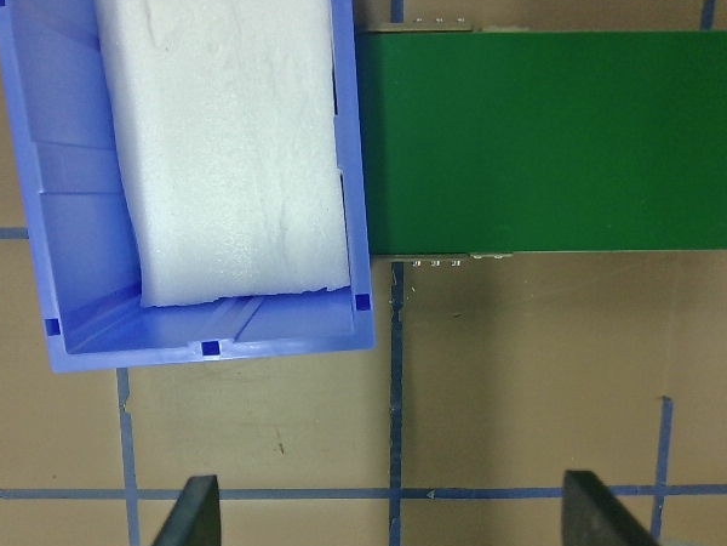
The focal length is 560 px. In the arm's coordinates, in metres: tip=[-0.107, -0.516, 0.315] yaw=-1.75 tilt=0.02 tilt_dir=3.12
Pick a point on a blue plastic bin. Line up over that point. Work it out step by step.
Blue plastic bin: at (98, 325)
Going straight down, the gripper lands at: (364, 342)
Offset right in the picture ≈ -0.178 m
Offset up in the picture ≈ 0.005 m
Picture right, in the arm's axes = (cos(yaw), sin(yaw)) = (cos(-1.75), sin(-1.75)) = (-0.178, -0.984)
Picture up, in the arm's axes = (-sin(yaw), cos(yaw)) = (0.984, -0.178)
Move = offset right × picture right + offset up × picture up = -0.178 × (-0.178, -0.984) + 0.005 × (0.984, -0.178) = (0.037, 0.174) m
Target = tip + move = (-0.107, -0.516) + (0.037, 0.174) = (-0.070, -0.342) m
Distance to move = √(0.037² + 0.174²) = 0.178 m
Lined up before moving (within 0.02 m)? 0.178 ≥ 0.02, so no
